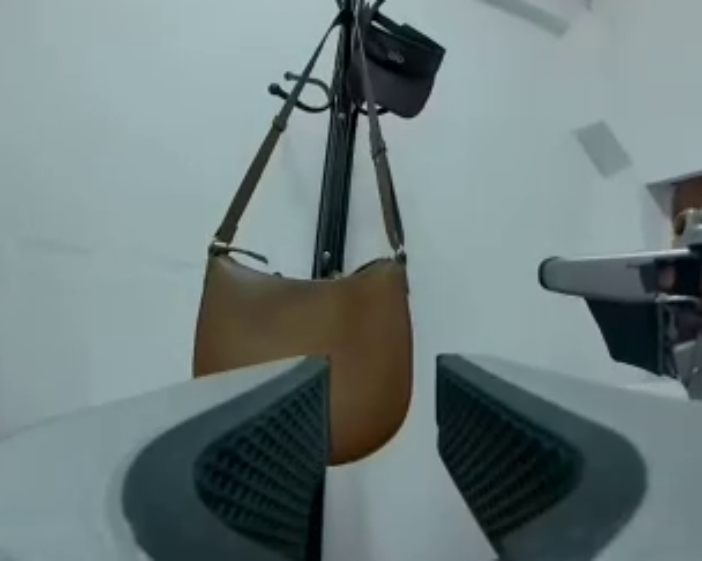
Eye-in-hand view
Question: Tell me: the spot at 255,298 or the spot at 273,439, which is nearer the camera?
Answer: the spot at 273,439

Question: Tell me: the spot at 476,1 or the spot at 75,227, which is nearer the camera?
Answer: the spot at 75,227

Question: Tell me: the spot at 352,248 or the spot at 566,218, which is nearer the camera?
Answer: the spot at 352,248

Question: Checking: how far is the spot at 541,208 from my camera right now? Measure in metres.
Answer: 1.053 m

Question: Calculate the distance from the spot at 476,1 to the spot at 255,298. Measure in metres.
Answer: 1.361 m

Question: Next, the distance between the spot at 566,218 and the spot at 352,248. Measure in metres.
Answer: 0.791 m

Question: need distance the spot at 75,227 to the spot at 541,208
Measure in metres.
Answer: 1.336 m

